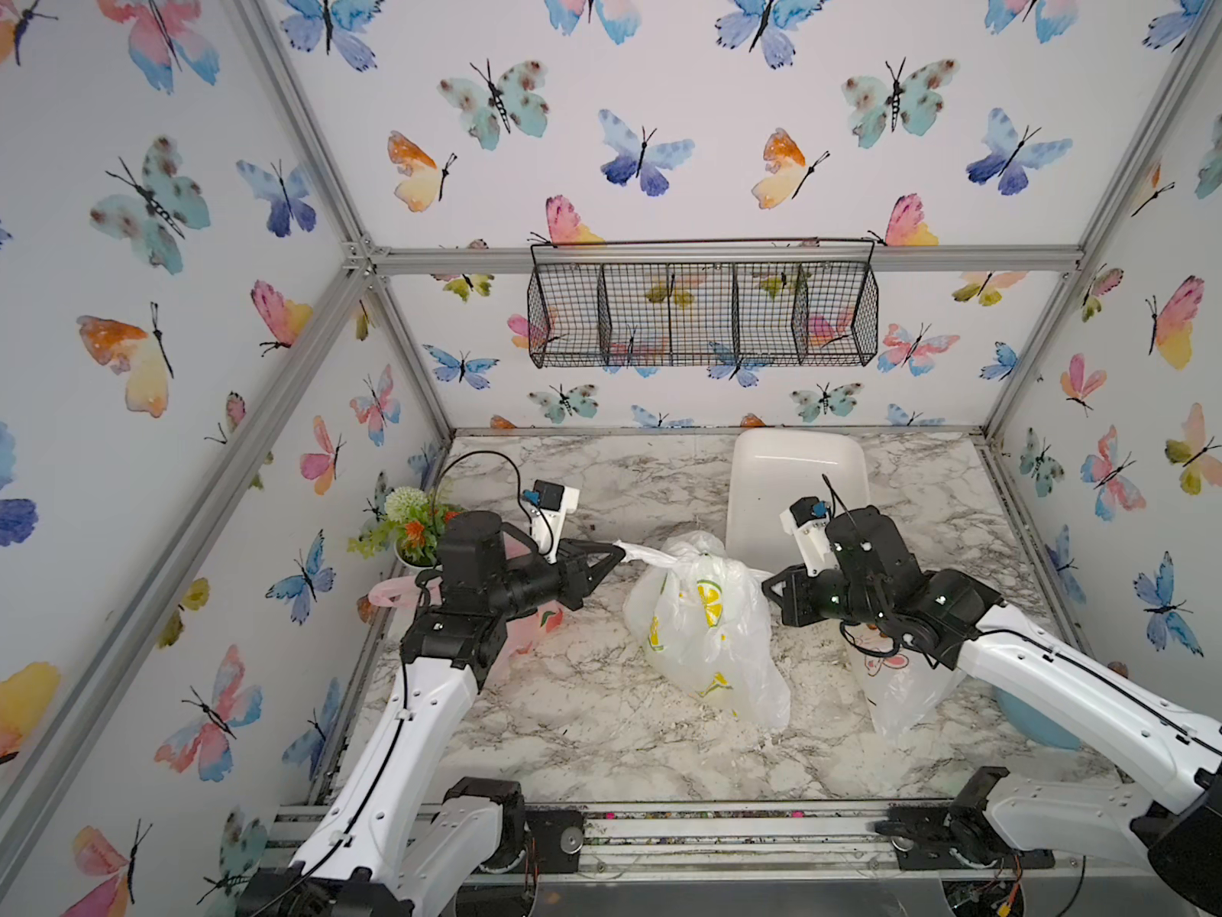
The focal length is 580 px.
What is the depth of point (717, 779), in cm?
80.6
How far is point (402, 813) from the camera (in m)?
0.44
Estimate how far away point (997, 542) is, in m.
1.06
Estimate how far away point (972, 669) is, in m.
0.52
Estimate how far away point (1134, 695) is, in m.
0.45
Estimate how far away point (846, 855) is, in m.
0.74
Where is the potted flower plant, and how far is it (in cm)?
(412, 528), 83.8 cm
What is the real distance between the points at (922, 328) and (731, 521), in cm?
52.2
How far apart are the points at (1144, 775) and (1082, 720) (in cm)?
5.0
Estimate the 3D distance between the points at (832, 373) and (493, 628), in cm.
84.8
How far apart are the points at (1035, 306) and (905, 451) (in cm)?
34.7
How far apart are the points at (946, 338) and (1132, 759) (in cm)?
84.1
